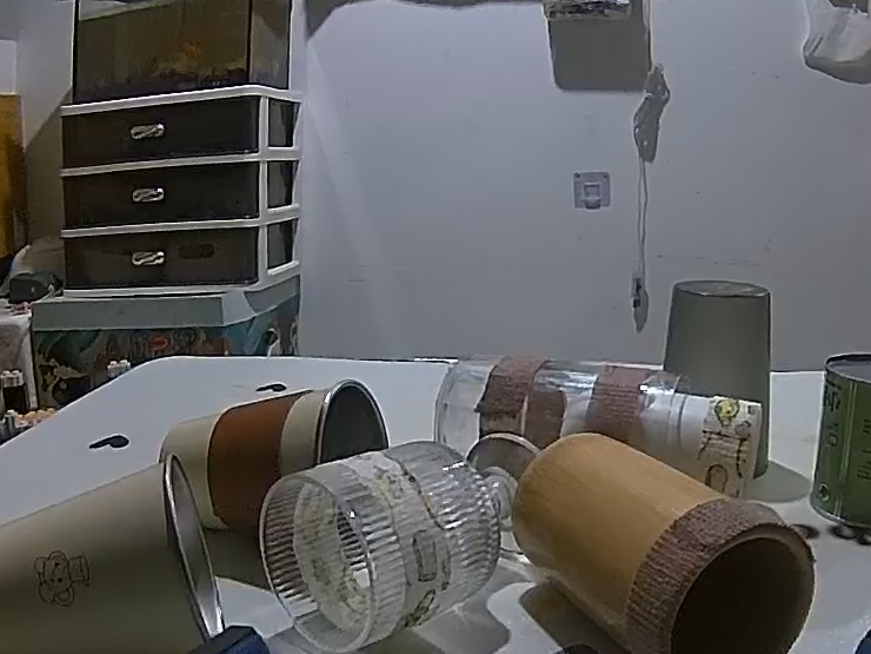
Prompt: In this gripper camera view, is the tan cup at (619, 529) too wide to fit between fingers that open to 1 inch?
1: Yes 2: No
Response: 1

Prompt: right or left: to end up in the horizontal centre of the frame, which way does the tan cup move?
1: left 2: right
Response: 1

